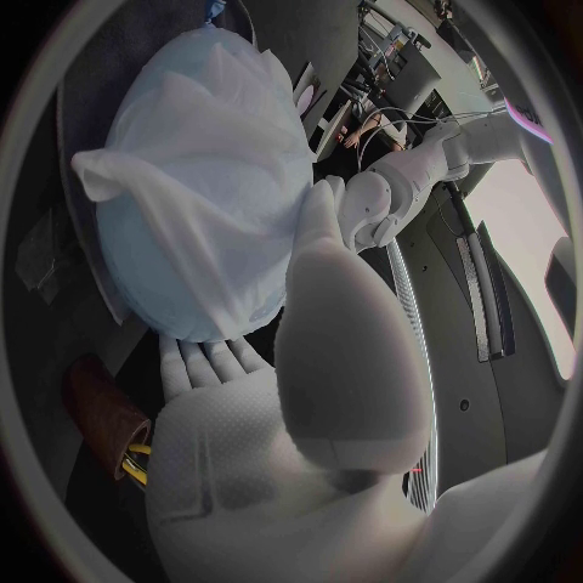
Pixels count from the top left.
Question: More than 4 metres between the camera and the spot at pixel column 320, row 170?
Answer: Nope

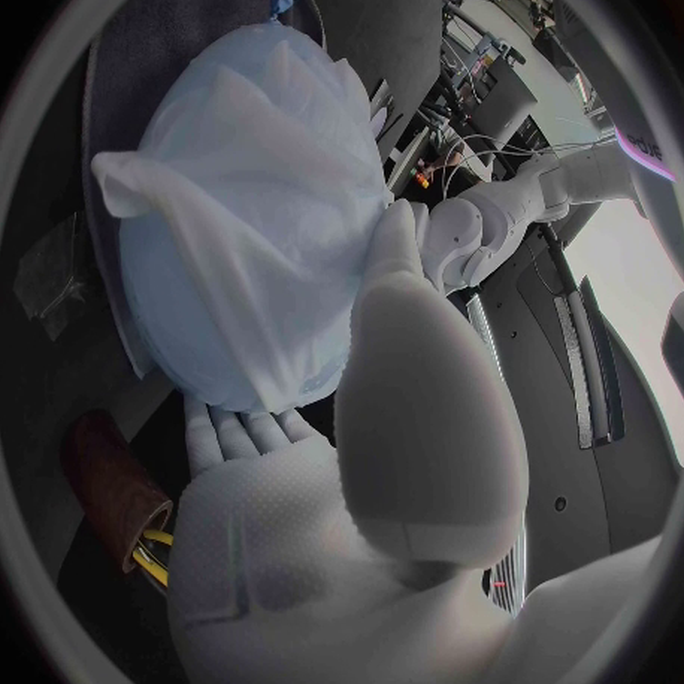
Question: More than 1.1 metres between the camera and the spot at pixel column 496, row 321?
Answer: Yep

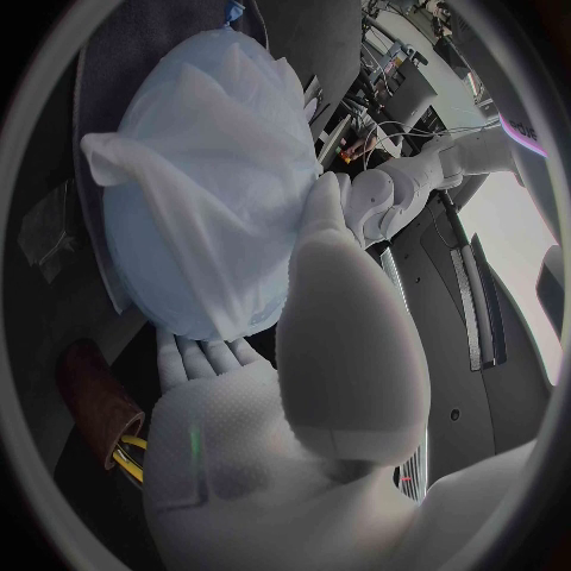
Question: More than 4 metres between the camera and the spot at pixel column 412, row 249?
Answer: Nope

